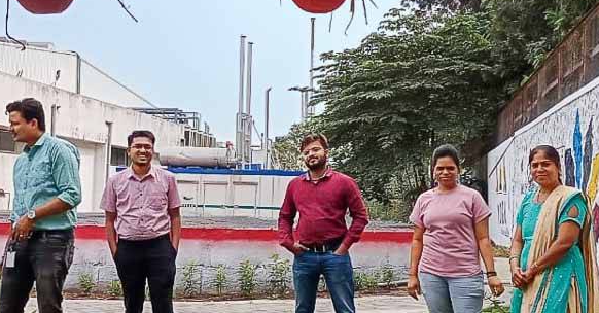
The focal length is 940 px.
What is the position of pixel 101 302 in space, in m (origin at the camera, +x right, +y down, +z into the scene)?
(-2.35, 1.74, 11.51)

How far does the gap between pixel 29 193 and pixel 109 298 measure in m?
6.20

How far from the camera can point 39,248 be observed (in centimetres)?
595

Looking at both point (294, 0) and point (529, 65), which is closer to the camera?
point (294, 0)

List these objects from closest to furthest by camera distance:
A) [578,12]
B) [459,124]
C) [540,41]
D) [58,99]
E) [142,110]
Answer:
[578,12], [540,41], [459,124], [58,99], [142,110]

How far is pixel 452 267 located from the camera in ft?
18.8

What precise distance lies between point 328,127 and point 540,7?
7597 millimetres

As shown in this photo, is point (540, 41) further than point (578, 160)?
Yes

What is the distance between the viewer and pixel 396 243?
12.8 metres

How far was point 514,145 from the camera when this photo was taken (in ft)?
64.6

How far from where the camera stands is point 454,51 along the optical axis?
2565cm

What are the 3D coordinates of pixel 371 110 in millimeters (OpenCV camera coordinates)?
(1975, -1265, 25964)

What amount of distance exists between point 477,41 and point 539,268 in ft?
69.4

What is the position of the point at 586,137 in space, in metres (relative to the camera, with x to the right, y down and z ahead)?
(3.61, -0.24, 11.65)

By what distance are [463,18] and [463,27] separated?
36 centimetres

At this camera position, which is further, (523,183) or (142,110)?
(142,110)

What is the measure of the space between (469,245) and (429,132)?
67.1 ft

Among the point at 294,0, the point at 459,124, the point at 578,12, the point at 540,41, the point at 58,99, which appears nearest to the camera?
the point at 294,0

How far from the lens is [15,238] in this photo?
591 centimetres

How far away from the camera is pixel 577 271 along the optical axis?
16.7 feet

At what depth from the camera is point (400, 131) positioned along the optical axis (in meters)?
25.5

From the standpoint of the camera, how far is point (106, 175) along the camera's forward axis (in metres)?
37.3

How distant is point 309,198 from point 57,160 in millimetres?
1660
